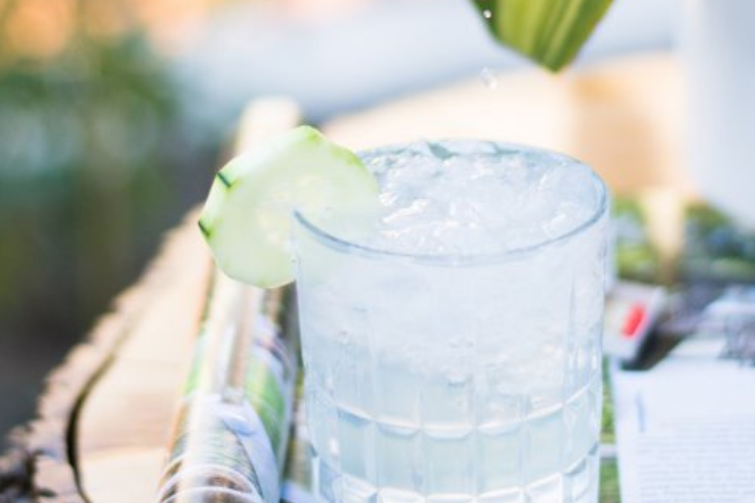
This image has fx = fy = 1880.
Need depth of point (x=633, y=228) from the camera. Approx. 71.8 cm.
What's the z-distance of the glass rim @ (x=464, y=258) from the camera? Approx. 48.3 cm.
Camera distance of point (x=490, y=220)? Approx. 51.2 cm.
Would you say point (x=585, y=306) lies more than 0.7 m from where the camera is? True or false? False.
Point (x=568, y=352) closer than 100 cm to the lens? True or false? True.
